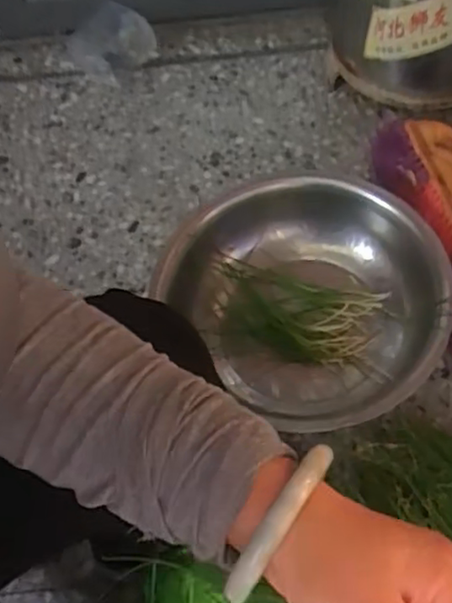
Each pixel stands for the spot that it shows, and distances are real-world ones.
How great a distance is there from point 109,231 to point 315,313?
318 millimetres

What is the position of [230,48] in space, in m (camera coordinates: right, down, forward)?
(0.009, -0.408, 1.061)

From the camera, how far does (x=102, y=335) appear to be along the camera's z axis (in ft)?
1.031

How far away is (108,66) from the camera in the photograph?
104.0cm

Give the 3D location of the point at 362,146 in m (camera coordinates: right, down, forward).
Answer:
(0.198, -0.224, 0.930)

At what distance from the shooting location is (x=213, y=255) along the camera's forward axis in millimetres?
832

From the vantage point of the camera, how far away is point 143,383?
0.988 ft

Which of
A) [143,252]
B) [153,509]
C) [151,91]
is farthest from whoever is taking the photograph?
[151,91]

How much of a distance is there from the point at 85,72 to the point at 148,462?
0.903m

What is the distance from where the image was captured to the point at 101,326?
320 mm

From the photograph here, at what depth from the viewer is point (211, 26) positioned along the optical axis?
1.080 meters

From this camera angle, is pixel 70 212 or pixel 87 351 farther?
pixel 70 212

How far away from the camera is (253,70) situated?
1.032 meters

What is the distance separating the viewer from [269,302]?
0.844 m

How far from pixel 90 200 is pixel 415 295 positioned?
19.09 inches

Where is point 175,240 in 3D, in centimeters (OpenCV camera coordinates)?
(-5.9, -7.4, 79.4)

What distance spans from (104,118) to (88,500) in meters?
0.822

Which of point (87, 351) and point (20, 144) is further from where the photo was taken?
point (20, 144)

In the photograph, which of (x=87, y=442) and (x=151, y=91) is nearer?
(x=87, y=442)

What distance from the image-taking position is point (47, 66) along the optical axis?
110.7 cm

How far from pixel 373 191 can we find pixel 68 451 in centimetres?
58.8

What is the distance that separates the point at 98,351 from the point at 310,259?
0.571m

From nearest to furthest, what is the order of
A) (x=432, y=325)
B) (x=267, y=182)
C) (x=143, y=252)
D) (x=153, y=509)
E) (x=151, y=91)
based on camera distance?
1. (x=153, y=509)
2. (x=432, y=325)
3. (x=267, y=182)
4. (x=143, y=252)
5. (x=151, y=91)
